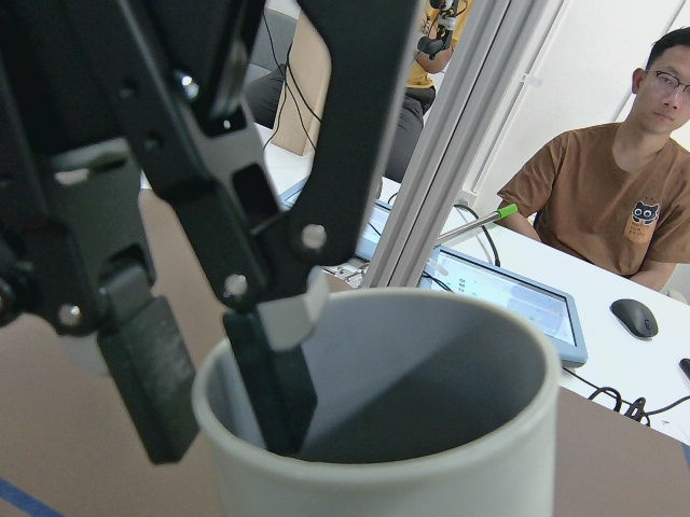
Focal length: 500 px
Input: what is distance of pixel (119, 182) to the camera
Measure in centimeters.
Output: From the viewpoint of this photo, pixel (119, 182) is 13.3 cm away.
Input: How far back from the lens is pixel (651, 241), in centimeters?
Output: The distance between the lens and pixel (651, 241) is 142.0 cm.
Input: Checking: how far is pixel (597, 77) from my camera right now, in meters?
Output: Along the camera's viewing axis, pixel (597, 77) is 2.136 m out.
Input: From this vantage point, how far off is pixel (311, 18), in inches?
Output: Pixel (311, 18) appears at a camera distance of 3.6 in.
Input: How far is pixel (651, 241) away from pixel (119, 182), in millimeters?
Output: Pixel (651, 241) and pixel (119, 182) are 1589 mm apart.
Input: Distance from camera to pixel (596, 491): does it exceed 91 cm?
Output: nope
